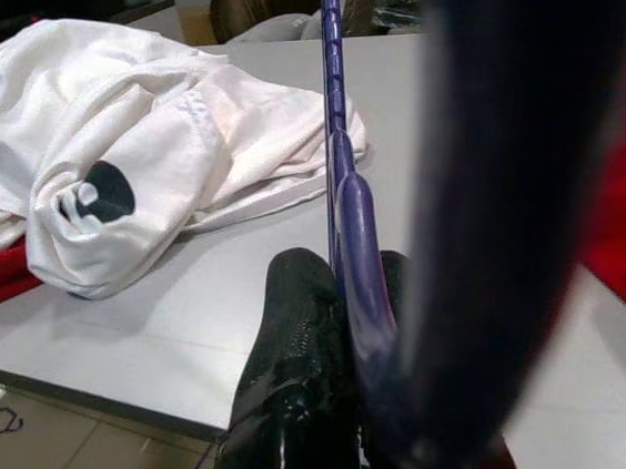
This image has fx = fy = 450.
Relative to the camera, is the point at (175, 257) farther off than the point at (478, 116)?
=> yes
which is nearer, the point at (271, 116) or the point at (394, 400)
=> point at (394, 400)
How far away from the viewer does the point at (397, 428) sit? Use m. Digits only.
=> 0.065
